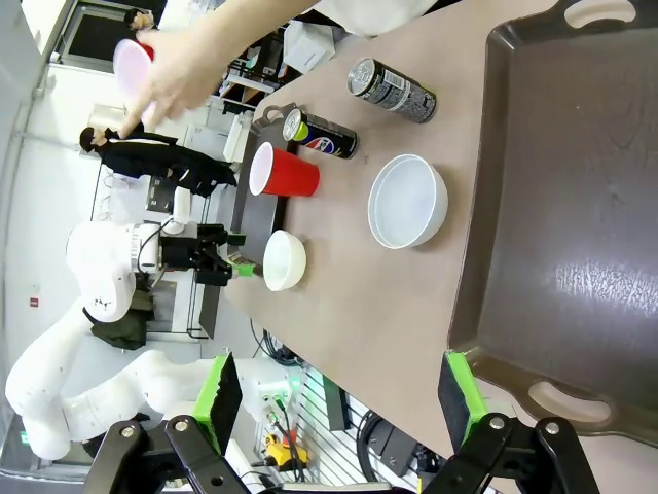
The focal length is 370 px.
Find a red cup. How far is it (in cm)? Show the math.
Location: (280, 174)
Opposite edges: (251, 168), (318, 170)
Size in the image = sqrt((318 - 251)**2 + (170 - 168)**2) = 67 px
True size ~ 12.2 cm
Distance from the camera = focal length * true size / size in the image = 370 * 12.2 / 67 = 67.4 cm
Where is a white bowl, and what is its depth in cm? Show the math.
Location: (407, 203)
Opposite edges: (408, 154), (408, 246)
Size in the image = 246 - 154 = 92 px
True size ~ 11.2 cm
Distance from the camera = focal length * true size / size in the image = 370 * 11.2 / 92 = 45.0 cm
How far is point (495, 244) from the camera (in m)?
0.36
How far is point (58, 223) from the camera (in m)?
2.98
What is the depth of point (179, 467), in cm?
8.9
